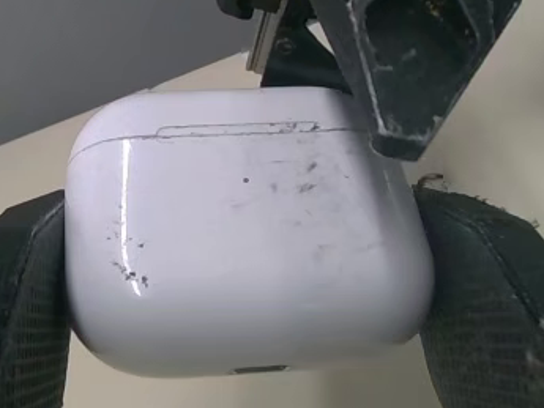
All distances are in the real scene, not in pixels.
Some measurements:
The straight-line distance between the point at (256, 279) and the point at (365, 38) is 0.033 meters.
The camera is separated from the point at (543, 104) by 0.307 meters.
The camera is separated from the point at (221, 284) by 0.078 meters.
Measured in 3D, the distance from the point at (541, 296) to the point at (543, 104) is 0.263 meters.
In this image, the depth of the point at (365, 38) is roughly 0.079 meters.
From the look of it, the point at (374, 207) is 0.086 meters from the camera.
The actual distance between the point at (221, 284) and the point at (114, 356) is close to 0.018 meters.
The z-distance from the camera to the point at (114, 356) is 0.082 meters.
